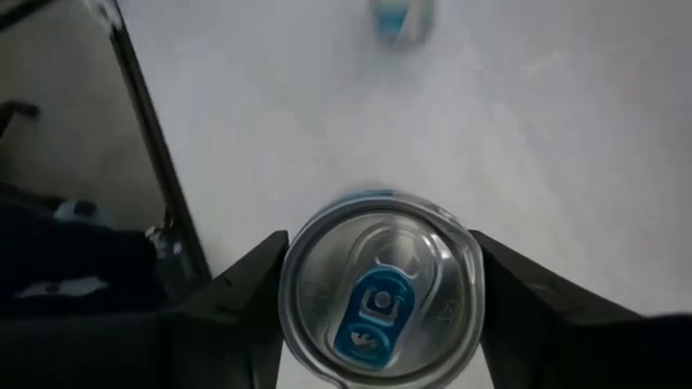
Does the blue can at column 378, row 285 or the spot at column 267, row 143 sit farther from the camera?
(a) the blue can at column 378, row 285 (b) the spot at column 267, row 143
b
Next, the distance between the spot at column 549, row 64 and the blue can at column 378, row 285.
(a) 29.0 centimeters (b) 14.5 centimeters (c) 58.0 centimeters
a
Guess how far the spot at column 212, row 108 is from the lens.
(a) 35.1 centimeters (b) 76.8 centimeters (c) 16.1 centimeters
a
